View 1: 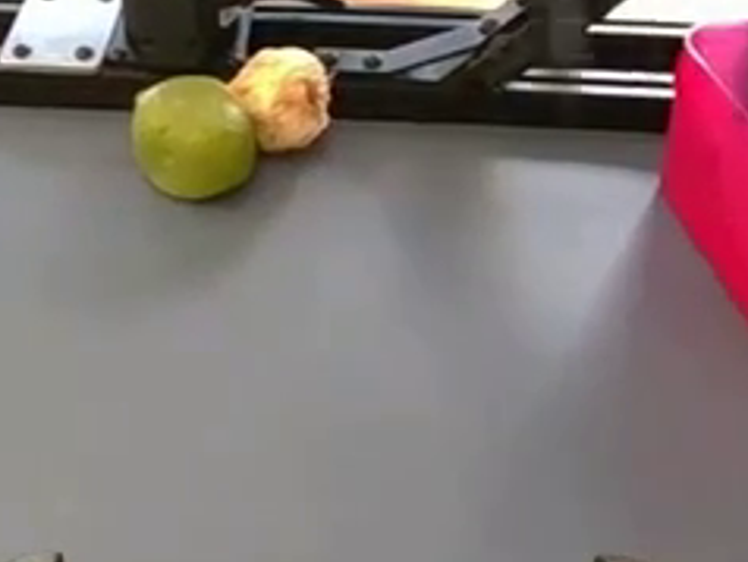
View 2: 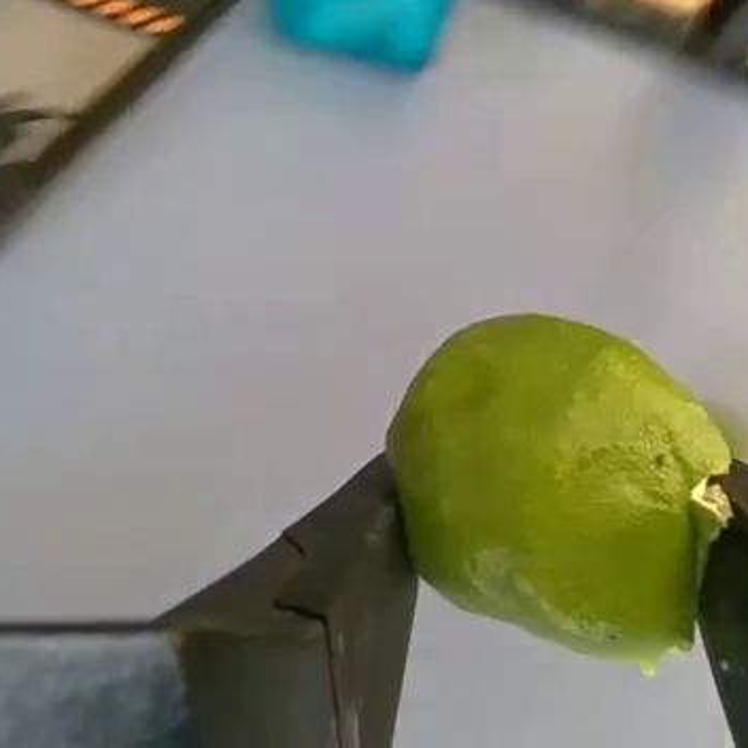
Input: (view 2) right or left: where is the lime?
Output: right
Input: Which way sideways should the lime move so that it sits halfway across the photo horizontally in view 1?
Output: right
